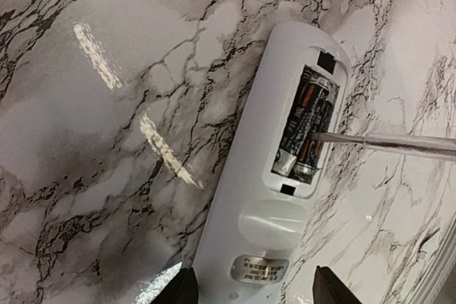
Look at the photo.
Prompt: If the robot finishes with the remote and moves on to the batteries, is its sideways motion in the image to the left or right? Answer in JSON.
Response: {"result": "right"}

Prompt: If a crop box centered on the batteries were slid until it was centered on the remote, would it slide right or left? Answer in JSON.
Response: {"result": "left"}

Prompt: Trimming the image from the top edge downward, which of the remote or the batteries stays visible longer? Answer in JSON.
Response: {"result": "the remote"}

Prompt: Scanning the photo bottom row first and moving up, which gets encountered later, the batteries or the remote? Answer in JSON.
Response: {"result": "the batteries"}

